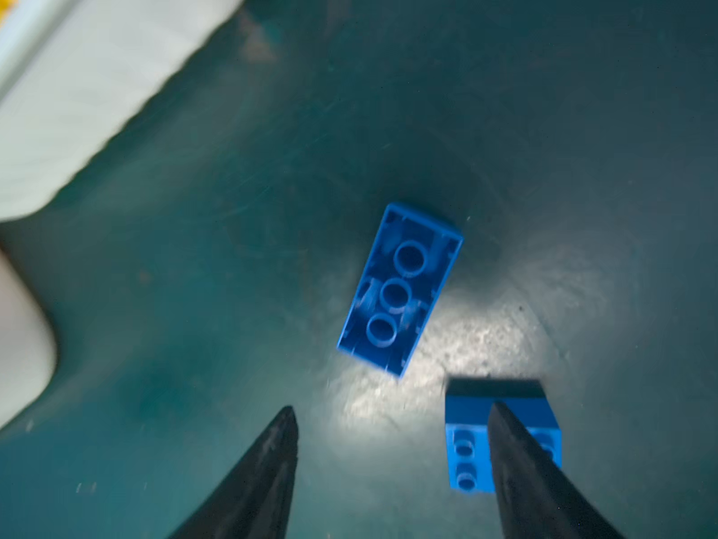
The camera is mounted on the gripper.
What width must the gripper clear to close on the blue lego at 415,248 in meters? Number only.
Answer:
0.032
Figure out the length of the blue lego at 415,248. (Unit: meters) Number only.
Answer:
0.065
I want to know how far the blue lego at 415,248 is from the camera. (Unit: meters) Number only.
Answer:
0.120
